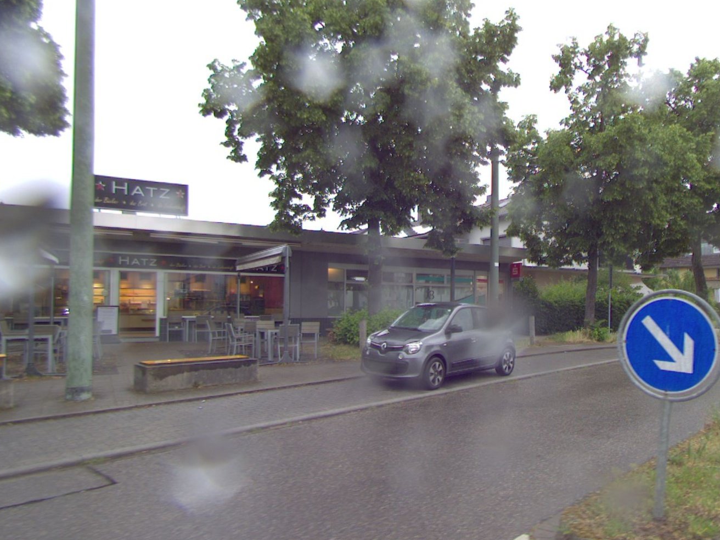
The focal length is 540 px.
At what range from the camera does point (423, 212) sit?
51.2 ft

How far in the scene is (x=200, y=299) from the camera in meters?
23.0

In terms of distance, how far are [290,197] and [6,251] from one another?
869 centimetres

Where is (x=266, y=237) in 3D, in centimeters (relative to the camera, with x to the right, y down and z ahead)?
(-326, -107, 1954)

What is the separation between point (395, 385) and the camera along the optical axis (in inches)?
387

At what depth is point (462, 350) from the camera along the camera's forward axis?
10.3m

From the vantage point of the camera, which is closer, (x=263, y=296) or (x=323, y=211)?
(x=323, y=211)

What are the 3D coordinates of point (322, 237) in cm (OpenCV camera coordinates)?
(-133, -113, 2025)

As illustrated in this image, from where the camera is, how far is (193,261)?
19.8 metres

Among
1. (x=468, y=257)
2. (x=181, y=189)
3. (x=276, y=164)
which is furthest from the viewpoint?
(x=468, y=257)

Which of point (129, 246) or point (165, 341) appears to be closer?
point (165, 341)

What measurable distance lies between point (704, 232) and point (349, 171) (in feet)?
64.1

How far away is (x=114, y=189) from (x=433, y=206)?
32.6 feet

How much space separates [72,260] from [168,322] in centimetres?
1109

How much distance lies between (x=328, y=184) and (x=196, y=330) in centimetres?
725

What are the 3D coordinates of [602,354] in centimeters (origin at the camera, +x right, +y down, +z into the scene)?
(163, 55, 346)

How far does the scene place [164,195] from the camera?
18.5 m

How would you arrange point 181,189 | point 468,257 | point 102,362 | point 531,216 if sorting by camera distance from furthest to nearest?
point 468,257 → point 531,216 → point 181,189 → point 102,362

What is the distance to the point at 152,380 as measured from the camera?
908cm

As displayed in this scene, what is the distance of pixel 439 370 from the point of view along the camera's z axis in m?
9.94

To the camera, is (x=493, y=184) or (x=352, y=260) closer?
(x=493, y=184)

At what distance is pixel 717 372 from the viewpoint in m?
3.02

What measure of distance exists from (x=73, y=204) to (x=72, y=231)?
0.39 m
